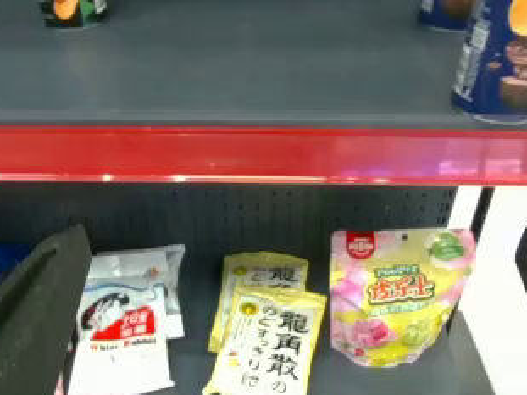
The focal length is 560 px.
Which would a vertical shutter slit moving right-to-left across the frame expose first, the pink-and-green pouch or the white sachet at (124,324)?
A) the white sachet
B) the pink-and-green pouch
B
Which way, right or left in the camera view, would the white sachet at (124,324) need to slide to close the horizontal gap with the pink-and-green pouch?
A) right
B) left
A
